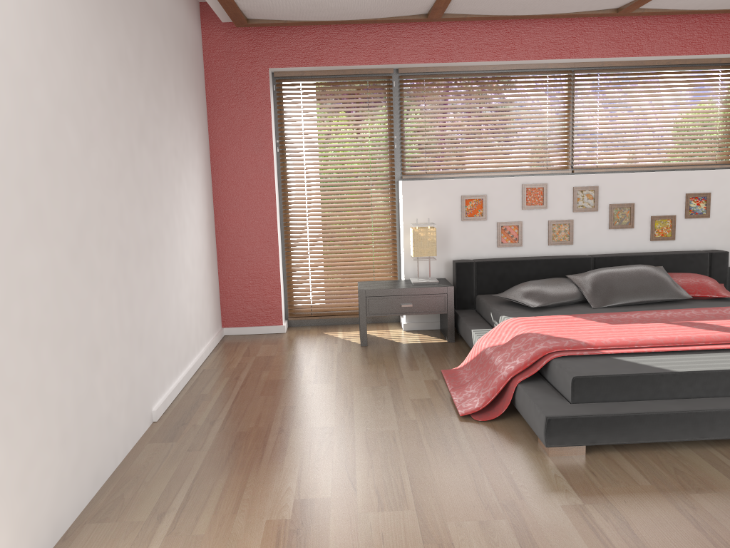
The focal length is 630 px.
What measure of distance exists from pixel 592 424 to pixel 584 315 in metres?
1.30

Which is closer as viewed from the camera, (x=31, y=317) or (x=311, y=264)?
(x=31, y=317)

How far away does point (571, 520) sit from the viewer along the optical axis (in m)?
2.23

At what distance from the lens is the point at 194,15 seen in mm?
4653

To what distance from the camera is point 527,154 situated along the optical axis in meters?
5.30

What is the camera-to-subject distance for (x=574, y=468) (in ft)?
8.61

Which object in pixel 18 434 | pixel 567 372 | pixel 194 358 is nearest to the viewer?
pixel 18 434

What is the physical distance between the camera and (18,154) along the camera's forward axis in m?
2.05

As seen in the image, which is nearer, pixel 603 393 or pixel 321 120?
pixel 603 393

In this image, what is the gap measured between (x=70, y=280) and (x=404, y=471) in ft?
5.03

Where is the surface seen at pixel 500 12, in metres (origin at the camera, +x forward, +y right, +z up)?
(4.49, 0.96, 1.86)

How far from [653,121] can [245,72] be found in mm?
3342

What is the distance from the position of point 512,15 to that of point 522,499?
11.7 ft

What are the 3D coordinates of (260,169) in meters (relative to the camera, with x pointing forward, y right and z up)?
(5.01, -0.83, 0.83)

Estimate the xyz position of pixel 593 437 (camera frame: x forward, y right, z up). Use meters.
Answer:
(2.71, 0.98, -0.70)

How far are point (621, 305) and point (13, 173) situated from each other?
3669 millimetres

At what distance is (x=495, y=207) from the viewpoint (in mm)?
5013

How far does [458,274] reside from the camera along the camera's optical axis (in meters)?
4.89

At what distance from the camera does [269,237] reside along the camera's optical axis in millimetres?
5089

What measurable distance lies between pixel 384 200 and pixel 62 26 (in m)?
3.15

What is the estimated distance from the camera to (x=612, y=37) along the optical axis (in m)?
4.95

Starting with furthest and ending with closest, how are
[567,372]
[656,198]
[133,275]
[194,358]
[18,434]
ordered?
[656,198]
[194,358]
[133,275]
[567,372]
[18,434]
